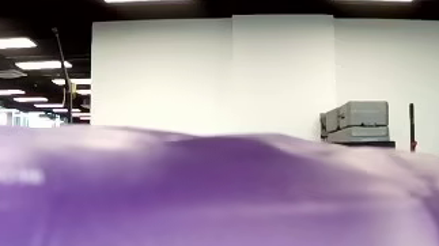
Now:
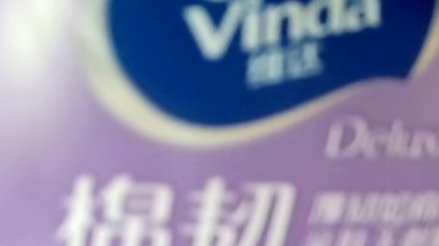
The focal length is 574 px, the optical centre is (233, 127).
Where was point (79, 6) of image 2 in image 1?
out of view
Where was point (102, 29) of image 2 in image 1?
out of view
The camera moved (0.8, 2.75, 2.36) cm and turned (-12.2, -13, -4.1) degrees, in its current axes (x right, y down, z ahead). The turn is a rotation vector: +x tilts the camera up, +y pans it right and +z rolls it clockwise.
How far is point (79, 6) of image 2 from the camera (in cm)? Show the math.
In image 1: out of view, so can't triangulate
Depth ≈ 4.2 cm
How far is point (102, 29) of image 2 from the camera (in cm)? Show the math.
In image 1: out of view, so can't triangulate
Depth ≈ 4.3 cm
